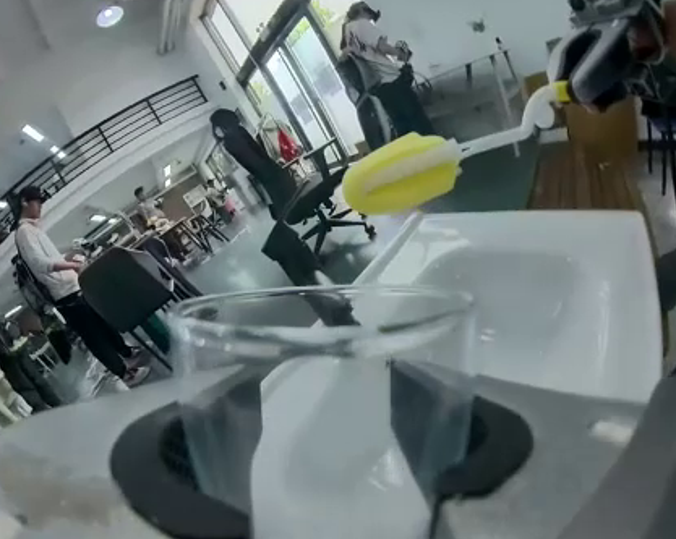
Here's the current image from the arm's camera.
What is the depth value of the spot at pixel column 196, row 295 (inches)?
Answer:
81.4 inches, roughly.
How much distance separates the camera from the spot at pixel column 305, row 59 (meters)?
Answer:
Approximately 2.863 meters.
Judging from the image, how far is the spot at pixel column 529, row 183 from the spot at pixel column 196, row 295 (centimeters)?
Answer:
They're about 276.2 centimeters apart.
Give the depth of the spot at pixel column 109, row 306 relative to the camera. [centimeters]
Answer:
That's 99.3 centimeters.
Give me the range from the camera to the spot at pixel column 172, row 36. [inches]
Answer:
I'd estimate 128.7 inches.
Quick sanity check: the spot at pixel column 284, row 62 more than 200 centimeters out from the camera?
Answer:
Yes.
